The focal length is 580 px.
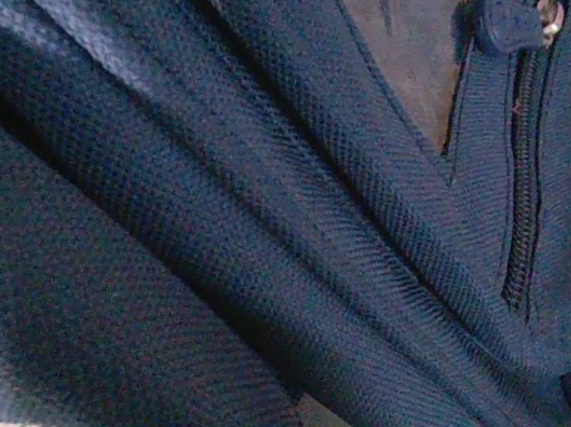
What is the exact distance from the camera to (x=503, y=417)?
125 millimetres

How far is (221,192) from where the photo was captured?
0.09 meters

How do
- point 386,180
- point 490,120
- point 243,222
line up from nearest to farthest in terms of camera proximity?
point 243,222 < point 386,180 < point 490,120

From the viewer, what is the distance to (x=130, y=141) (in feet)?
0.27

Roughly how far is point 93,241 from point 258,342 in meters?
0.04

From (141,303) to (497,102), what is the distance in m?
0.15

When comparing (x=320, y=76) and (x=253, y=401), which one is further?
(x=320, y=76)

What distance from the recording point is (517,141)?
0.595 ft

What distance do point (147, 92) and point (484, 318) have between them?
0.287ft

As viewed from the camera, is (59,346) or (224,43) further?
(224,43)

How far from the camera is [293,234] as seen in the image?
0.10 meters

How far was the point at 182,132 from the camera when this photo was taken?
0.09 metres

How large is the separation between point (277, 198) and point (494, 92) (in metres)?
0.12

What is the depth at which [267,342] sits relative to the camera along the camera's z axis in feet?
0.31

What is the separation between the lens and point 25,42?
3.08 inches

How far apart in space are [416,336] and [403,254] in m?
0.02

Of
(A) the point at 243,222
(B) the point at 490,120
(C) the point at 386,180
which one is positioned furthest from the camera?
(B) the point at 490,120

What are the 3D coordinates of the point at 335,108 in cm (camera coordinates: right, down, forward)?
(0.9, -1.9, 10.8)

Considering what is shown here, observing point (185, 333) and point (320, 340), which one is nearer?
point (185, 333)

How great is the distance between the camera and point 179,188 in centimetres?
8.5

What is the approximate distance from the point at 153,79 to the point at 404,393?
0.07 metres

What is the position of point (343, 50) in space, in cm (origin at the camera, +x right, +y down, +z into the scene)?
(1.1, -3.2, 11.6)

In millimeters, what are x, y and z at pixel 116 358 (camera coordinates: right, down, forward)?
(-20, 17, 66)
